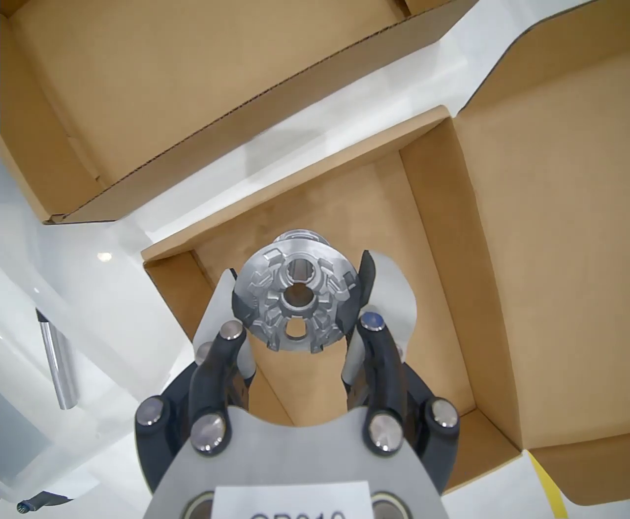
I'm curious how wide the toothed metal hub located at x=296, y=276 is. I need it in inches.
roughly 2.2in

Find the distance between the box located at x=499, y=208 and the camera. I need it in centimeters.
14.5cm from the camera.

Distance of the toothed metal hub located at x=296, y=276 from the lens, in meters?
Estimated at 0.107m.

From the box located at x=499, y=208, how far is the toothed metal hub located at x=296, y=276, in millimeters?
It comes to 139mm.

